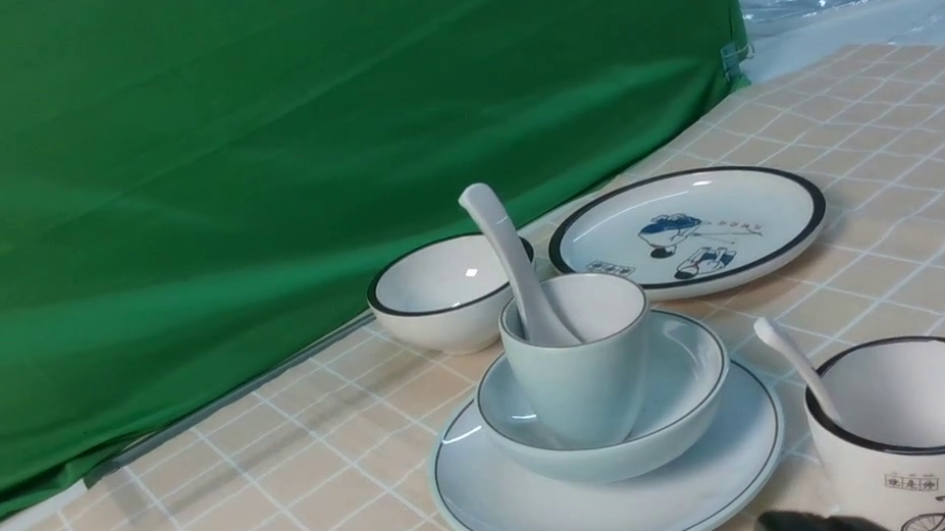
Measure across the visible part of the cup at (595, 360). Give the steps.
Actual span ≈ 6.7 cm
Edges: (508, 360), (647, 360)
Span in pixels = 647 - 508 = 139 px
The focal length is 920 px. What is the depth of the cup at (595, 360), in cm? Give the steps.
Distance = focal length * actual span / span in pixels = 920 * 6.7 / 139 = 44.3 cm
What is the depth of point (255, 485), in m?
0.547
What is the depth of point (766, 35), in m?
1.063
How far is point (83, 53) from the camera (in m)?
0.566
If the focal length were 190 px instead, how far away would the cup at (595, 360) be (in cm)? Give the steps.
Distance = focal length * actual span / span in pixels = 190 * 6.7 / 139 = 9.2 cm
